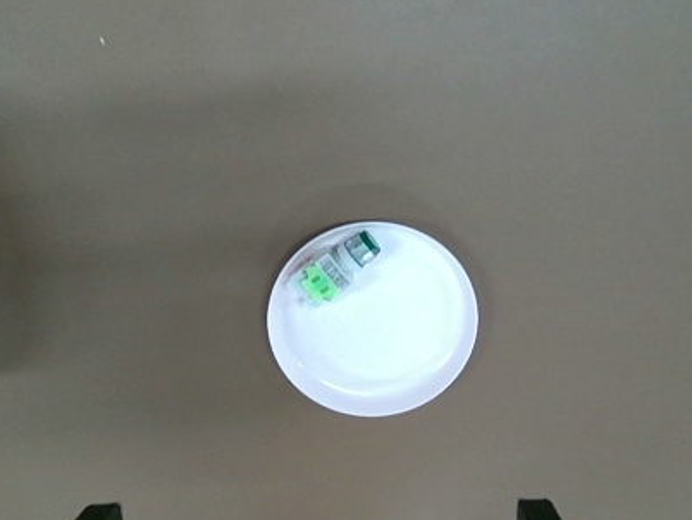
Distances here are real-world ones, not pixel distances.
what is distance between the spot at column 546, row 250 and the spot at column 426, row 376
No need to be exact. 0.16 m
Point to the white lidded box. Not in the image
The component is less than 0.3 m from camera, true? Nope
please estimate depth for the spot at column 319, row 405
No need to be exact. 0.63 m
